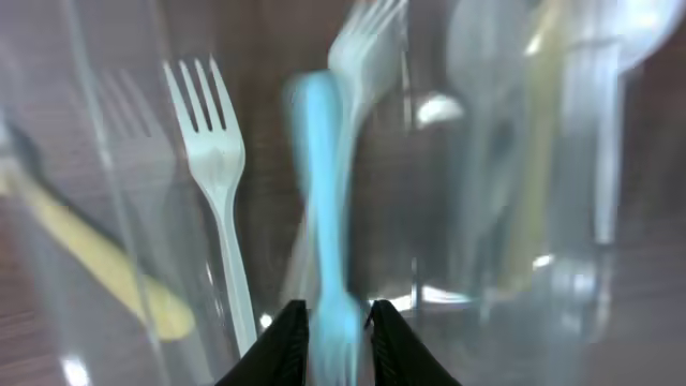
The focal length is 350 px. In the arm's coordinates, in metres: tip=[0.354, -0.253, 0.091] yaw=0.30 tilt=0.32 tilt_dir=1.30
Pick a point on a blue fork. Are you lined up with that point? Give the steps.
Blue fork: at (319, 182)
Going straight down, the gripper lands at: (311, 222)
Offset right in the image ~ 0.005 m
Offset up in the image ~ 0.022 m
Image right, in the arm's axes = (cos(yaw), sin(yaw)) = (cos(0.30), sin(0.30)) = (0.955, 0.296)
Image up, in the arm's axes = (-sin(yaw), cos(yaw)) = (-0.296, 0.955)
Move = offset right * image right + offset up * image up = 0.005 * (0.955, 0.296) + 0.022 * (-0.296, 0.955) = (-0.002, 0.022) m
New position = tip + move = (0.354, -0.253) + (-0.002, 0.022) = (0.352, -0.231) m
Length of the move = sqrt((-0.002)**2 + 0.022**2) = 0.022 m
Lined up (within 0.02 m)? 0.022 >= 0.02, so no
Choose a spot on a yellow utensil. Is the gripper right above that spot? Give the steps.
Yellow utensil: at (102, 263)
Going straight down, the gripper lands at: (311, 222)
Offset right in the image ~ -0.107 m
Offset up in the image ~ -0.019 m
Image right, in the arm's axes = (cos(yaw), sin(yaw)) = (cos(0.30), sin(0.30)) = (0.955, 0.296)
Image up, in the arm's axes = (-sin(yaw), cos(yaw)) = (-0.296, 0.955)
Move = offset right * image right + offset up * image up = -0.107 * (0.955, 0.296) + (-0.019) * (-0.296, 0.955) = (-0.097, -0.050) m
New position = tip + move = (0.354, -0.253) + (-0.097, -0.050) = (0.257, -0.303) m
Length of the move = sqrt((-0.097)**2 + (-0.050)**2) = 0.109 m
Lined up (within 0.02 m)? 0.109 >= 0.02, so no
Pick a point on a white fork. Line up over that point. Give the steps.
White fork: at (212, 172)
Going straight down, the gripper lands at: (311, 222)
Offset right in the image ~ -0.049 m
Offset up in the image ~ 0.027 m
Image right, in the arm's axes = (cos(yaw), sin(yaw)) = (cos(0.30), sin(0.30)) = (0.955, 0.296)
Image up, in the arm's axes = (-sin(yaw), cos(yaw)) = (-0.296, 0.955)
Move = offset right * image right + offset up * image up = -0.049 * (0.955, 0.296) + 0.027 * (-0.296, 0.955) = (-0.055, 0.011) m
New position = tip + move = (0.354, -0.253) + (-0.055, 0.011) = (0.299, -0.242) m
Length of the move = sqrt((-0.055)**2 + 0.011**2) = 0.056 m
Already lined up (within 0.02 m)? 0.056 >= 0.02, so no
